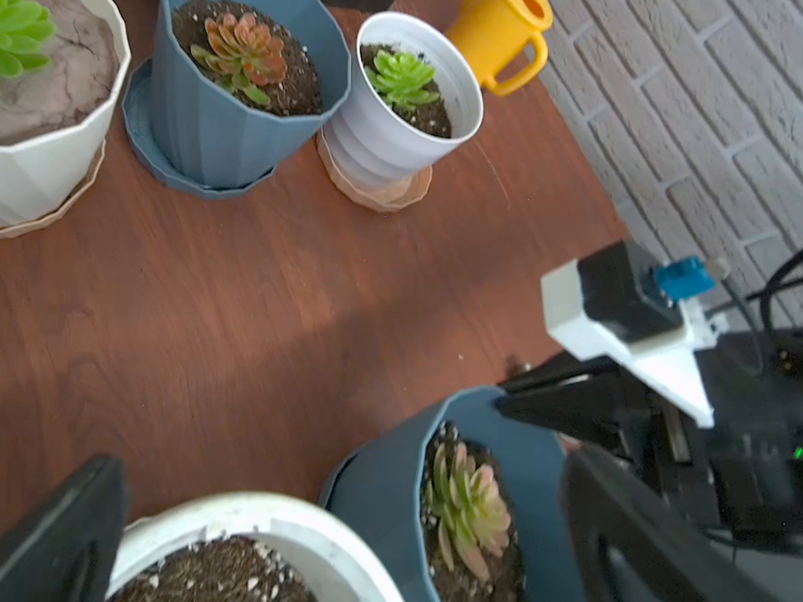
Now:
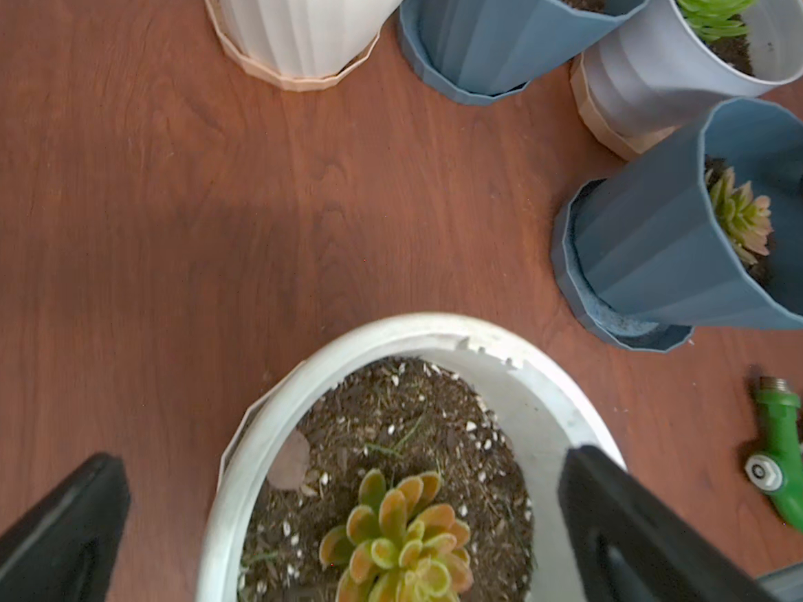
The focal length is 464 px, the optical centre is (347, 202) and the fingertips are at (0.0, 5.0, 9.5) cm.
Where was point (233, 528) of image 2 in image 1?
out of view
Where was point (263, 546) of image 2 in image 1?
out of view
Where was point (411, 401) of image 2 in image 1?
[178, 595]
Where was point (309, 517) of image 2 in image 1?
out of view
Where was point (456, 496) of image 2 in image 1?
out of view
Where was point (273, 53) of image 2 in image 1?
out of view
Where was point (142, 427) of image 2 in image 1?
out of view
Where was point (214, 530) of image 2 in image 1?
out of view
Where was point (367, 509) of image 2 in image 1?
out of view
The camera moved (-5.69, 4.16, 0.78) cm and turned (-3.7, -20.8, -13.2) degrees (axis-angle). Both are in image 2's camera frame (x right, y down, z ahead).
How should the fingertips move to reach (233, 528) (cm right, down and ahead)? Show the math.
In image 1: out of view, so can't triangulate
Estimated depth: about 14.6 cm
Right of the camera: about -3.6 cm
Down from the camera: about 9.6 cm
From the fingertips = (right, down, depth) - fingertips = (-3.6, 9.6, 14.6) - (0.0, 5.0, 9.5) = (-3.6, 4.6, 5.1) cm
Between the fingers? no
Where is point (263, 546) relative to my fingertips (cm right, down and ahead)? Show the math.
In image 1: out of view, so can't triangulate
Estimated depth: about 18.1 cm
Right of the camera: about -3.3 cm
Down from the camera: about 12.6 cm
From the fingertips = (right, down, depth) - fingertips = (-3.3, 12.6, 18.1) - (0.0, 5.0, 9.5) = (-3.3, 7.6, 8.6) cm
Between the fingers? no
